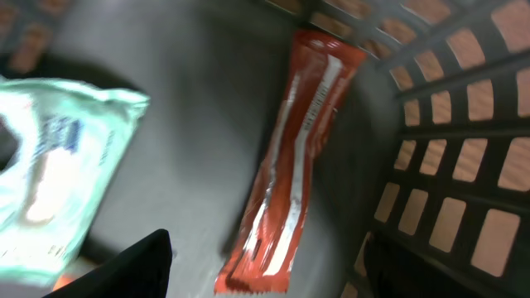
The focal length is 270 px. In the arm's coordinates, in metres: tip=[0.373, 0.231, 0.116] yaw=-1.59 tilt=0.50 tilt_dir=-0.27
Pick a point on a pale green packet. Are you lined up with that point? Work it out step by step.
Pale green packet: at (70, 120)
Where the gripper would land: (248, 205)
Offset right in the picture ≈ -0.096 m
Offset up in the picture ≈ 0.049 m
Picture right, in the arm's axes = (cos(yaw), sin(yaw)) = (cos(-1.59), sin(-1.59)) = (-0.019, -1.000)
Picture up, in the arm's axes = (-sin(yaw), cos(yaw)) = (1.000, -0.019)
Move = offset right × picture right + offset up × picture up = -0.096 × (-0.019, -1.000) + 0.049 × (1.000, -0.019) = (0.051, 0.095) m
Target = tip + move = (0.373, 0.231) + (0.051, 0.095) = (0.424, 0.326) m
Length of the move = √(0.051² + 0.095²) = 0.108 m
Lined up (within 0.02 m)? 0.108 ≥ 0.02, so no
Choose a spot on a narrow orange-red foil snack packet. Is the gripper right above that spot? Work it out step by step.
Narrow orange-red foil snack packet: at (326, 60)
Where the gripper would land: (248, 205)
Offset right in the picture ≈ 0.053 m
Offset up in the picture ≈ 0.097 m
Picture right, in the arm's axes = (cos(yaw), sin(yaw)) = (cos(-1.59), sin(-1.59)) = (-0.019, -1.000)
Picture up, in the arm's axes = (-sin(yaw), cos(yaw)) = (1.000, -0.019)
Move = offset right × picture right + offset up × picture up = 0.053 × (-0.019, -1.000) + 0.097 × (1.000, -0.019) = (0.096, -0.055) m
Target = tip + move = (0.373, 0.231) + (0.096, -0.055) = (0.469, 0.176) m
Length of the move = √(0.096² + (-0.055)²) = 0.111 m
Lined up (within 0.02 m)? 0.111 ≥ 0.02, so no
